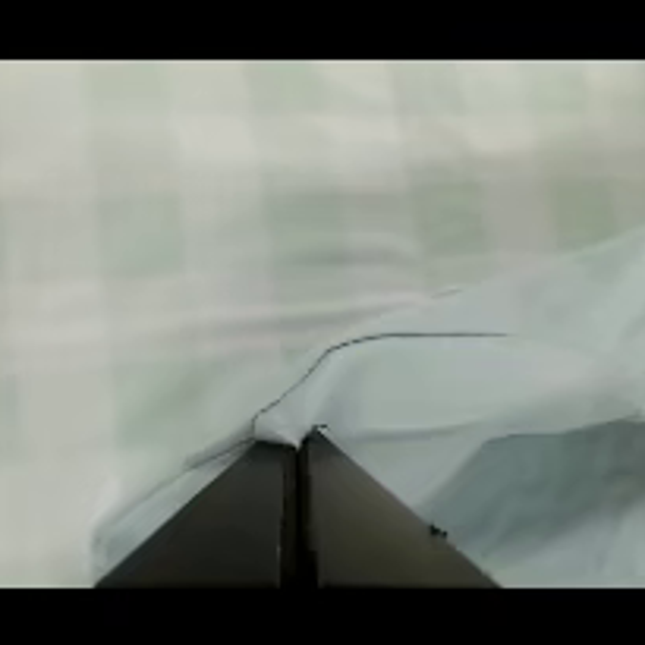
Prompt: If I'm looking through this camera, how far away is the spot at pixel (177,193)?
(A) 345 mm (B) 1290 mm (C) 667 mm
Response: A

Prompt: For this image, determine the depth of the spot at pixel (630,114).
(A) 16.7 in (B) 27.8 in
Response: A

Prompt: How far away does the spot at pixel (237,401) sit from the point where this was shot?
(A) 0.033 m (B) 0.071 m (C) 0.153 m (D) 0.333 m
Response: D

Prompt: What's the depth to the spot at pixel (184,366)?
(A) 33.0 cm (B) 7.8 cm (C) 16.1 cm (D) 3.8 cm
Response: A

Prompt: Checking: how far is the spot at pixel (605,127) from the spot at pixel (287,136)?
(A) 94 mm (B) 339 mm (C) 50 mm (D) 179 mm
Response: D

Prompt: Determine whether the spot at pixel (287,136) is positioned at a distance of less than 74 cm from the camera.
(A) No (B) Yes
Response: B

